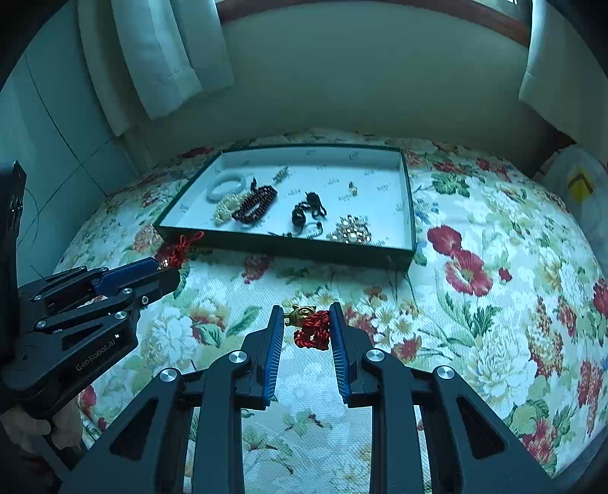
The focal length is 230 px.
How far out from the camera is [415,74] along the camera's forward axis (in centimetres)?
38.7

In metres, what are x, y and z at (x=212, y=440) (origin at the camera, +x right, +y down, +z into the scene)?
(-0.024, 0.047, 0.041)

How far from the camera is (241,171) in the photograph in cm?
39.6

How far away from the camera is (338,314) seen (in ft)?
0.357

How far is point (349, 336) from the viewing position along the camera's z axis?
0.302 ft

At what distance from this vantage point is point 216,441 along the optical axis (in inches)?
1.62

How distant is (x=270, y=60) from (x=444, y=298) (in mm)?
607

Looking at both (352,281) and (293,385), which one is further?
(352,281)

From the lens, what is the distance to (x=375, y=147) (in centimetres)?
33.0

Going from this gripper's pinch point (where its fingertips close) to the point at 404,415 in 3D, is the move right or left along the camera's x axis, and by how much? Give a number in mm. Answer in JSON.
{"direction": "right", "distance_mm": 26}

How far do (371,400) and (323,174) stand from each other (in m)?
0.334

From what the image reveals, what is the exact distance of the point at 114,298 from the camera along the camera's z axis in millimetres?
95

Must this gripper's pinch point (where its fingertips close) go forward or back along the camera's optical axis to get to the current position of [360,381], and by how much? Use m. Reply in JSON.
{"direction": "back", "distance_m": 0.061}

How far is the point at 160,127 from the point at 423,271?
0.839m

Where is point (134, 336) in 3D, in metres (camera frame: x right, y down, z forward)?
(-0.081, 0.038, 0.082)

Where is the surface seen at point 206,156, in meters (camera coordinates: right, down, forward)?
(-0.262, -0.256, 0.531)

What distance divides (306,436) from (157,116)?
0.598 meters

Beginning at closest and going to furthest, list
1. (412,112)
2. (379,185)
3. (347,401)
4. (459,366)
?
(347,401) → (459,366) → (379,185) → (412,112)

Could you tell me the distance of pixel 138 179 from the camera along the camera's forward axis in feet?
1.771

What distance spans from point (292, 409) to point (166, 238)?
27.6cm

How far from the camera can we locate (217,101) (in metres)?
0.514

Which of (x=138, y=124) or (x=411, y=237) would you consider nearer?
(x=411, y=237)

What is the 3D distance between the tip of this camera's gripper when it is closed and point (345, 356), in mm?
50

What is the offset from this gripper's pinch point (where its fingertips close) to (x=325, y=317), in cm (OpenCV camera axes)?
(0.9, -0.3, -0.9)

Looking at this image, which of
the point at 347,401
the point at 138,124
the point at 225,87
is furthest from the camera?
the point at 138,124

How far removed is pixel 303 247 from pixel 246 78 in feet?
1.726

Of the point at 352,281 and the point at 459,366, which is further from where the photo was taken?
the point at 352,281
